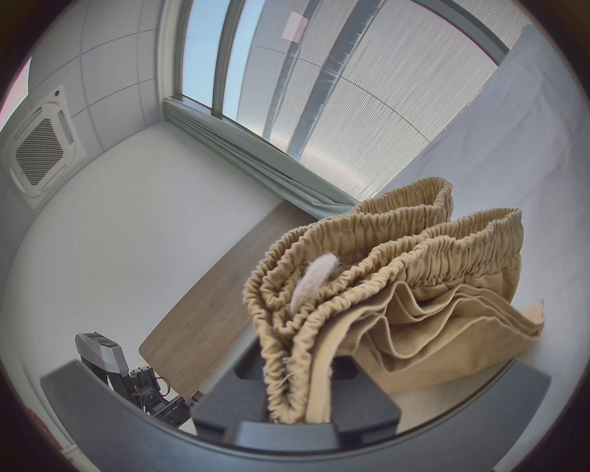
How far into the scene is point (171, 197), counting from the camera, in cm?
around 104.1 centimetres
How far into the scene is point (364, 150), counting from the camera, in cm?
around 83.6 centimetres
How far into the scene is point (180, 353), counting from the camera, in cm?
around 60.1 centimetres
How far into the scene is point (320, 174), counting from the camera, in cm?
around 109.4 centimetres
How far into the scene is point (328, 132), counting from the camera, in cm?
around 88.9 centimetres
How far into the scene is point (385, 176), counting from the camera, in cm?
around 85.8 centimetres
